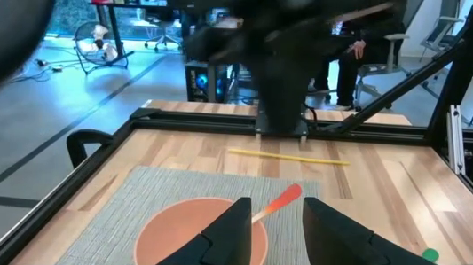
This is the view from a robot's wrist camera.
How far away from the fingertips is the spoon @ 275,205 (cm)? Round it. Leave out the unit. 26
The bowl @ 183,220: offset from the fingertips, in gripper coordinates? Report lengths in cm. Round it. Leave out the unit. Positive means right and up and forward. (-10, -14, 23)
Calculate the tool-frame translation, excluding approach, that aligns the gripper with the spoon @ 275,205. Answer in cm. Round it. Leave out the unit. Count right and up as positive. (2, -12)
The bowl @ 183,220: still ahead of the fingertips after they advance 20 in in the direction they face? No
